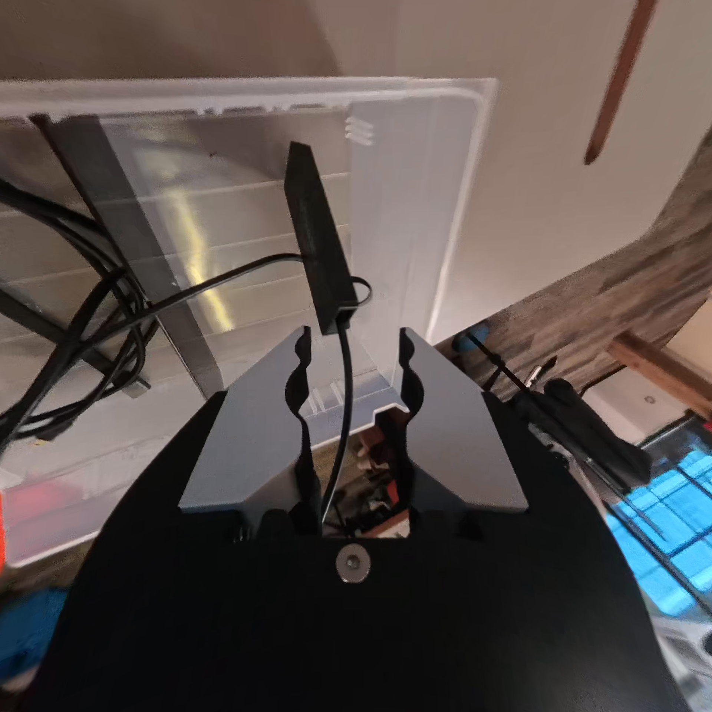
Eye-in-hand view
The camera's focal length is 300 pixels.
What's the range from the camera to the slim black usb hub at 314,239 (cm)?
14.5 cm
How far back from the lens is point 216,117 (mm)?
159 mm
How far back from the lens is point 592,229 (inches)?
14.3 in
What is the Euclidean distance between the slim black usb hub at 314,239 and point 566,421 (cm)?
178.1 cm
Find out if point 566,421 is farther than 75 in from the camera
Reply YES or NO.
NO
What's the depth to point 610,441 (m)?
1.449 m
